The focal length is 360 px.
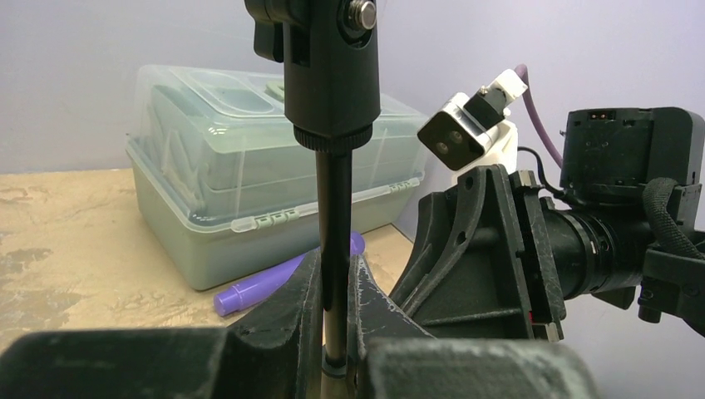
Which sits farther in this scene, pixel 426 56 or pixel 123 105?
pixel 426 56

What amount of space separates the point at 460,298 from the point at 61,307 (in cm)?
40.1

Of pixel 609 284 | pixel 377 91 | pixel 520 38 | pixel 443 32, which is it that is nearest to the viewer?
pixel 377 91

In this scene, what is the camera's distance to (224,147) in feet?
1.113

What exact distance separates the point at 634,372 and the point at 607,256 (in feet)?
1.340

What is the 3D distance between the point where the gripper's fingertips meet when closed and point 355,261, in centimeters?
2.3

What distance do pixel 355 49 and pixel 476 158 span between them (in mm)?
164

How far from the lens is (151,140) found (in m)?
0.409

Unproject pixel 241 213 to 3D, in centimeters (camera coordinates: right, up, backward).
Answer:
(-12.5, -1.3, -38.7)

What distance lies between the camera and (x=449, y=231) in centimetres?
22.2

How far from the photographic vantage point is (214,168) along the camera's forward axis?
345mm

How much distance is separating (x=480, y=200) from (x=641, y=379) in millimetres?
488

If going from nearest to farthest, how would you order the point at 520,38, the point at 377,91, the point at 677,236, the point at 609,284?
the point at 377,91 < the point at 677,236 < the point at 609,284 < the point at 520,38

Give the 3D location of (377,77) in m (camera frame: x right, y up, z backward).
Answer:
(0.005, 0.030, -0.088)

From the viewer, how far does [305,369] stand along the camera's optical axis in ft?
0.188

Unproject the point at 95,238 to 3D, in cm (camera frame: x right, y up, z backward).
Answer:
(-33.1, -4.8, -44.9)

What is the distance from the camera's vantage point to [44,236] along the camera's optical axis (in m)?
0.429

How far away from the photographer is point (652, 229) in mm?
193

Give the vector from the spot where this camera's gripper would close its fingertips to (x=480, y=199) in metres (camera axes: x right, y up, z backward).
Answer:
(0.073, 0.025, -0.040)

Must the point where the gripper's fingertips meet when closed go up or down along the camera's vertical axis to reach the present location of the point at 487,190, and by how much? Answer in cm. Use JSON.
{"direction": "up", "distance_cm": 3.0}

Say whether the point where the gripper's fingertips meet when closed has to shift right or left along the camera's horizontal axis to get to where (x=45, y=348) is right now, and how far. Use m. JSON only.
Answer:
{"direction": "left", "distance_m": 0.021}

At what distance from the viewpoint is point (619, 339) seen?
0.488 m

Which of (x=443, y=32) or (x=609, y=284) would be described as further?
(x=443, y=32)

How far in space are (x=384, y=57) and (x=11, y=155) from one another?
641 mm

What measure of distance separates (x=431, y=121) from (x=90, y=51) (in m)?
0.511

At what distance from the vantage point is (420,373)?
0.031 metres
